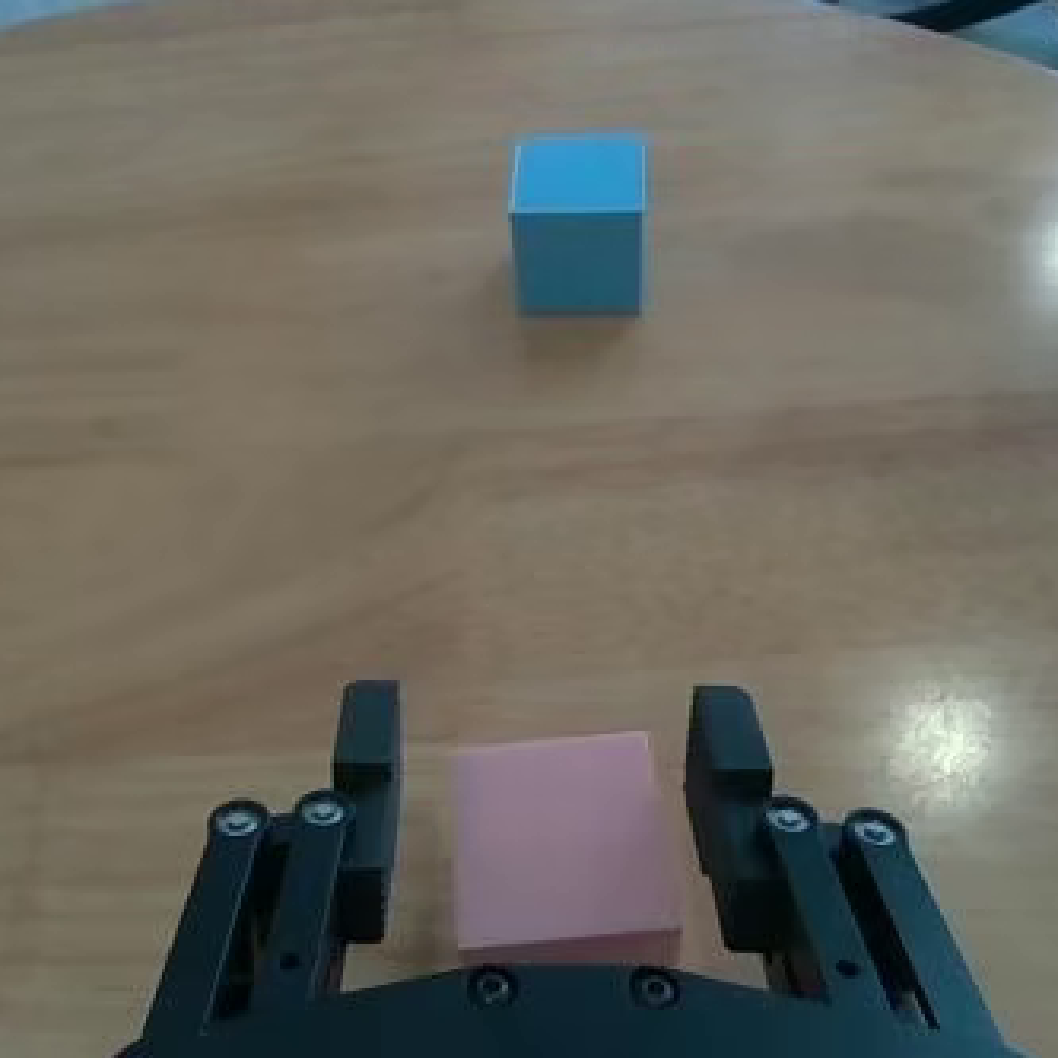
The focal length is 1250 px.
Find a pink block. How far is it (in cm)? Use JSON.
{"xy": [563, 846], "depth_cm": 17.2}
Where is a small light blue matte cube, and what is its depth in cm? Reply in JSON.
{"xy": [579, 185], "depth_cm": 28.3}
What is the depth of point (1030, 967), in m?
0.184
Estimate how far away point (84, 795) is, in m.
0.219
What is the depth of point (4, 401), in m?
0.296
